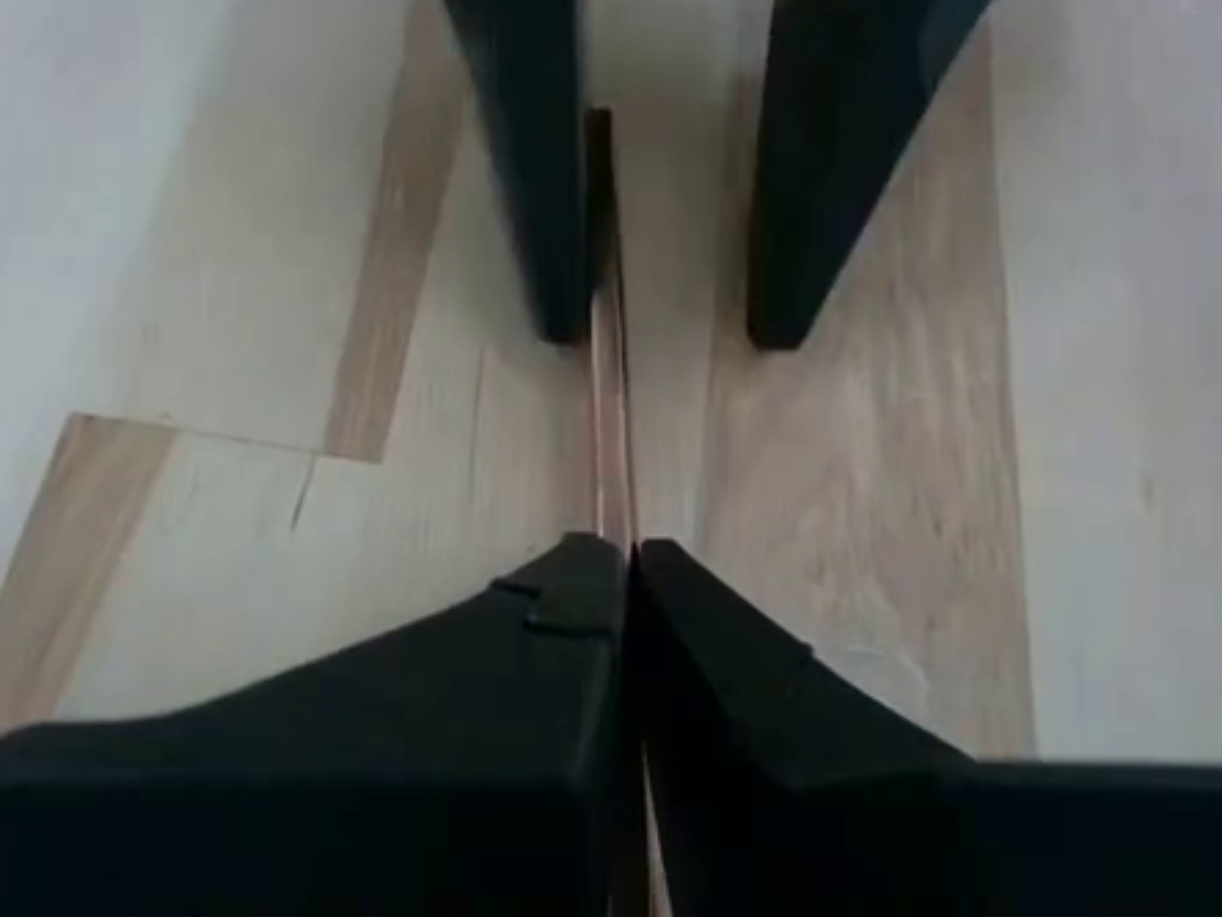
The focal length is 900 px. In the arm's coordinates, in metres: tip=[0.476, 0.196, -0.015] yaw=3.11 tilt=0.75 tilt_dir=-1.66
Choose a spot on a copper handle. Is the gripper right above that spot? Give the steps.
Copper handle: at (606, 450)
Where the gripper would land: (625, 579)
Error right in the image ≈ -0.002 m
Error up in the image ≈ 0.015 m
Image right, in the arm's axes = (cos(yaw), sin(yaw)) = (cos(3.11), sin(3.11)) = (-1.000, 0.032)
Image up, in the arm's axes = (-sin(yaw), cos(yaw)) = (-0.032, -1.000)
Move = error right * image right + error up * image up = -0.002 * (-1.000, 0.032) + 0.015 * (-0.032, -1.000) = (0.002, -0.015) m
Target = tip + move = (0.476, 0.196) + (0.002, -0.015) = (0.478, 0.181) m
Distance to move = sqrt(0.002^2 + (-0.015)^2) = 0.015 m
Lined up (within 0.02 m)? 0.015 < 0.02, so yes
